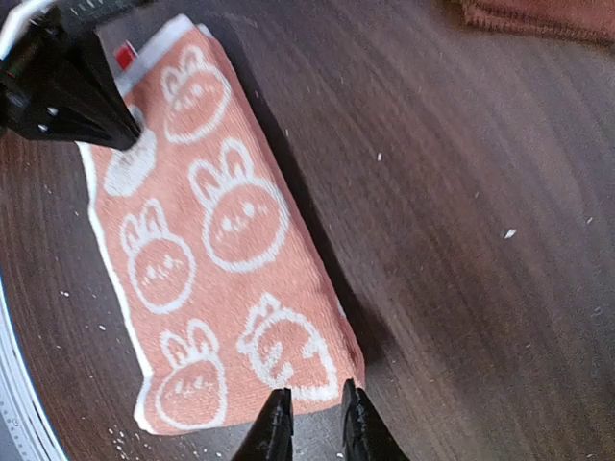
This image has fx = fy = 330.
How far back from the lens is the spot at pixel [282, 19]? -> 18.5 centimeters.
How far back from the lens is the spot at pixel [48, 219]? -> 22.1 centimeters.
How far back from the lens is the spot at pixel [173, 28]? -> 18.3 centimeters.
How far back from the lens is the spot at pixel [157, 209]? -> 17.7 centimeters.
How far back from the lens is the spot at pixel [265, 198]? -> 15.9 centimeters.
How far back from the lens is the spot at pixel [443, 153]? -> 15.6 centimeters.
